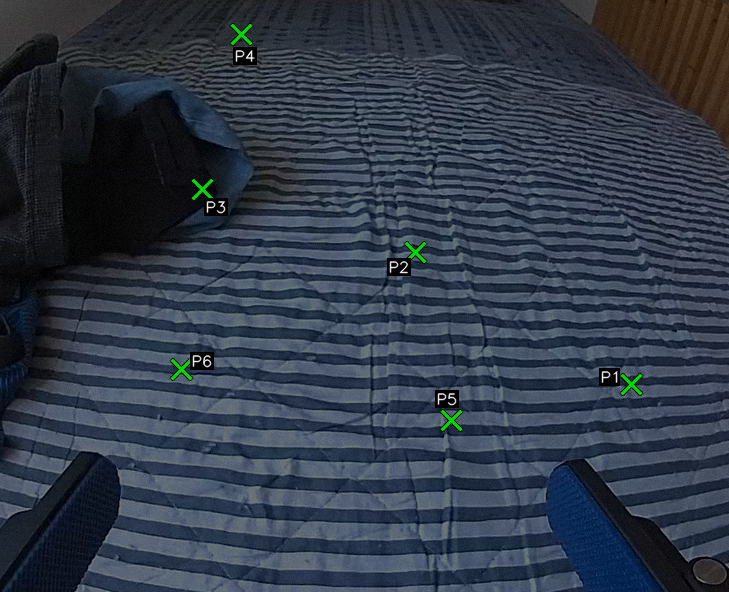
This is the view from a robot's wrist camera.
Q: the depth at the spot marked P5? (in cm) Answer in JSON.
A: {"answer_cm": 35.8}
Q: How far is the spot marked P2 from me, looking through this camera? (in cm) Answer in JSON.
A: {"answer_cm": 48.1}
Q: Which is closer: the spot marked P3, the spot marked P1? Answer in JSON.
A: {"answer": "spot marked P1"}
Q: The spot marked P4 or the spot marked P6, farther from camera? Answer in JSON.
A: {"answer": "spot marked P4"}
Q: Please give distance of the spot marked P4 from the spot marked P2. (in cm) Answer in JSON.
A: {"answer_cm": 70.9}
